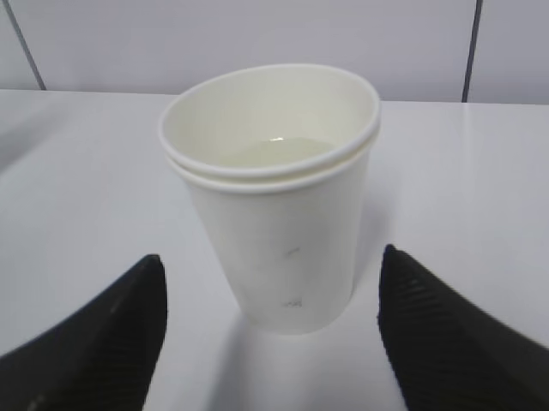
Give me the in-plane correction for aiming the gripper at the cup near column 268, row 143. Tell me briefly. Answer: 0.0 centimeters left and 1.5 centimeters up, roughly.
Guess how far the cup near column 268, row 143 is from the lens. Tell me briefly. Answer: Somewhere near 18.7 centimeters.
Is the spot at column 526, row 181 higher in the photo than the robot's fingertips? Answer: Yes.
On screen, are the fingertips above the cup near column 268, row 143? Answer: No.
